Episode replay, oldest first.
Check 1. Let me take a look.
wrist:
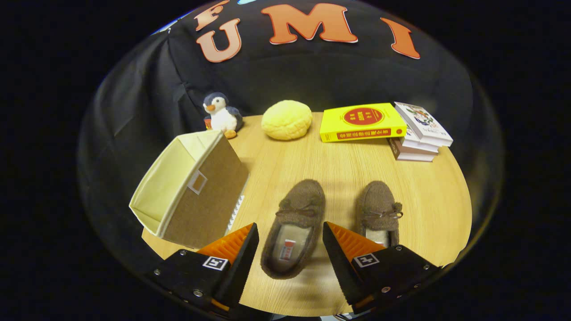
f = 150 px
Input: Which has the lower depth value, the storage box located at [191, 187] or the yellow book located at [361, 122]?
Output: storage box
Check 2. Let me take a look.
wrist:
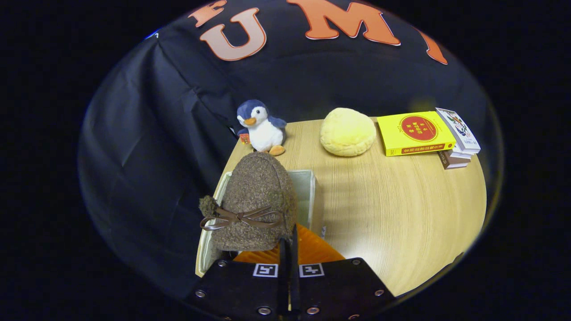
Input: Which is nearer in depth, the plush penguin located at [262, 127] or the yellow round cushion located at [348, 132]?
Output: yellow round cushion
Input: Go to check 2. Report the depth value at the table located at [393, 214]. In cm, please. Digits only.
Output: 28.5
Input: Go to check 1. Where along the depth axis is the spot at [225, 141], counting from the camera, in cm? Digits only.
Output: 29.5
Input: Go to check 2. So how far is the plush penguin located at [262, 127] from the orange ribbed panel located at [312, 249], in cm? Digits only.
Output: 43.6
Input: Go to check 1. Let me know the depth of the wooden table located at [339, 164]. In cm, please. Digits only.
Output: 38.0
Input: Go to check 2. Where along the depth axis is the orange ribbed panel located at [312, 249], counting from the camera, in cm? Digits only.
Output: 9.2
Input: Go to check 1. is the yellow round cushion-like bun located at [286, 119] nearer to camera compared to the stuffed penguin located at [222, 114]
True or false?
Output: true
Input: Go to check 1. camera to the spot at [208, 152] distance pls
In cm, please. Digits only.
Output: 24.7
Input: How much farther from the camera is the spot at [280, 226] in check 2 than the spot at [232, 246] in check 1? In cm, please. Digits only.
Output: 2.4
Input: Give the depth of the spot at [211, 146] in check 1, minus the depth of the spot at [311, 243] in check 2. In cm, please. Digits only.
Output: 15.4
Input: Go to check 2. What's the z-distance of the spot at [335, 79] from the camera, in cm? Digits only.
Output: 45.4
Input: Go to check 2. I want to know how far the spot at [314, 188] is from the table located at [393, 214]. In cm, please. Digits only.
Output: 25.1
